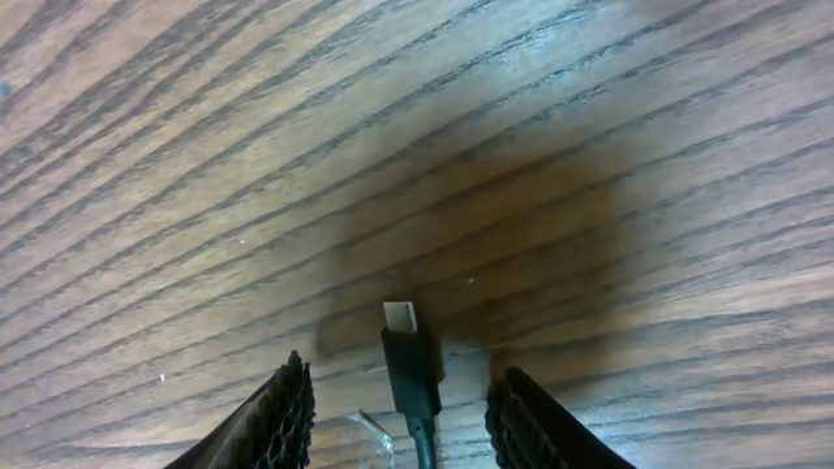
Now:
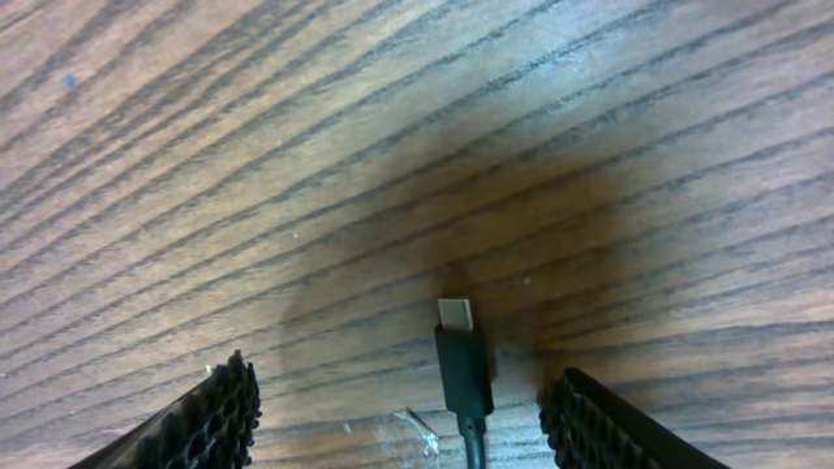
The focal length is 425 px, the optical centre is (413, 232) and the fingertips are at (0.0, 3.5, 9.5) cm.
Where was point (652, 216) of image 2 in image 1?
[588, 215]
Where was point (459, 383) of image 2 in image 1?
[406, 385]
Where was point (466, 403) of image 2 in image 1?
[414, 404]
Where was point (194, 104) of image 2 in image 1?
[134, 111]
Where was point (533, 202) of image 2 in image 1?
[472, 203]
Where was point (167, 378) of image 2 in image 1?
[122, 388]
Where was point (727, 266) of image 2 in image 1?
[662, 261]
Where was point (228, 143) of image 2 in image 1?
[171, 150]
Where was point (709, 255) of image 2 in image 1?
[644, 252]
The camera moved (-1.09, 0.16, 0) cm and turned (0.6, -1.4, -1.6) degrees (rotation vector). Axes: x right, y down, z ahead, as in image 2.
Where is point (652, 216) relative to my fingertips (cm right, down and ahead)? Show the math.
Match in image 1: (588, 215)
Lens distortion: small
With the camera's turn undone = (588, 215) rotated by (-0.6, 1.4, 1.6) degrees = (601, 224)
Parallax in x = 601 - 652 = -51 px
Pixels from centre = 601 - 413 = 188 px
Depth = (focal length · move right - pixels from centre · move ahead) / parallax = (425 · (-1.09) - 188 · 0) / (-51) = (-463.25 - 0) / (-51) = -463.25 / (-51) = 9.1 cm
Right of the camera = (x - centre x) · depth / focal length = (652 - 413) · 9.1 / 425 = 5.1 cm
Down from the camera = (y - centre y) · depth / focal length = (216 - 232) · 9.1 / 425 = -0.3 cm
From the fingertips = (right, down, depth) - fingertips = (5.1, -0.3, 9.1) - (0.0, 3.5, 9.5) = (5.1, -3.8, -0.4) cm
Between the fingers? no
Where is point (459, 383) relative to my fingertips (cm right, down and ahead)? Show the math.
Match in image 1: (406, 385)
Lens distortion: small
With the camera's turn undone = (406, 385) rotated by (-0.6, 1.4, 1.6) degrees = (412, 390)
Parallax in x = 412 - 459 = -47 px
Pixels from centre = 412 - 413 = -1 px
Depth = (focal length · move right - pixels from centre · move ahead) / parallax = (425 · (-1.09) - (-1) · 0) / (-47) = (-463.25 - 0) / (-47) = -463.25 / (-47) = 9.9 cm
Right of the camera = (x - centre x) · depth / focal length = (459 - 413) · 9.9 / 425 = 1.1 cm
Down from the camera = (y - centre y) · depth / focal length = (383 - 232) · 9.9 / 425 = 3.5 cm
From the fingertips = (right, down, depth) - fingertips = (1.1, 3.5, 9.9) - (0.0, 3.5, 9.5) = (1.1, 0.0, 0.4) cm
Between the fingers? yes
